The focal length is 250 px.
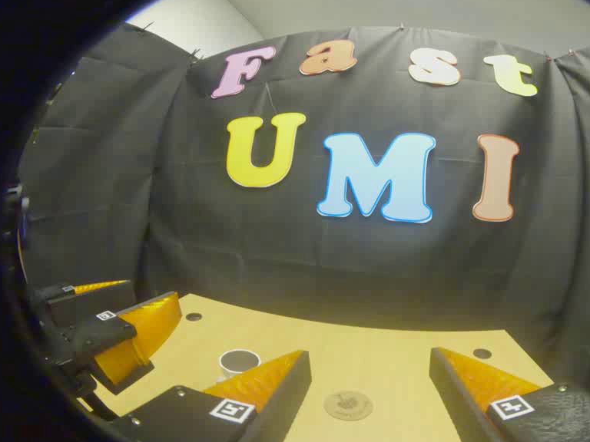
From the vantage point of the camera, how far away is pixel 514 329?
500mm

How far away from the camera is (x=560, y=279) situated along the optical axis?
0.419m

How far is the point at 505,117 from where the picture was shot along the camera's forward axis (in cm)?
56.1

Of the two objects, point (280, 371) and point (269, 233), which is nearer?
point (280, 371)

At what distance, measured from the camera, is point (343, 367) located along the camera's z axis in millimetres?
469

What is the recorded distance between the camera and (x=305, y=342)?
0.588 meters

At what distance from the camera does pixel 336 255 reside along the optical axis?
77.7 cm

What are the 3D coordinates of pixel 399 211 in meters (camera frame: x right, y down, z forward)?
(0.314, -0.037, 0.697)

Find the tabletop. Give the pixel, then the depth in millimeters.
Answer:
[409, 388], 361 millimeters

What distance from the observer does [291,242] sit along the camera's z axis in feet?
2.744

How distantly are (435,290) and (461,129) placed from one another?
623 mm

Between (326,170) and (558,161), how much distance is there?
83.1 centimetres

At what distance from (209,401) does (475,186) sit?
0.821 metres

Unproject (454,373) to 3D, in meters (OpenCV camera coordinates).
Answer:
(0.073, 0.088, 0.082)

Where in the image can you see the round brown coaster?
[348,405]

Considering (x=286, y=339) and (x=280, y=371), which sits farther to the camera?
(x=286, y=339)

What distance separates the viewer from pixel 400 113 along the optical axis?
0.710 meters

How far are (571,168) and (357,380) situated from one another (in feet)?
3.350
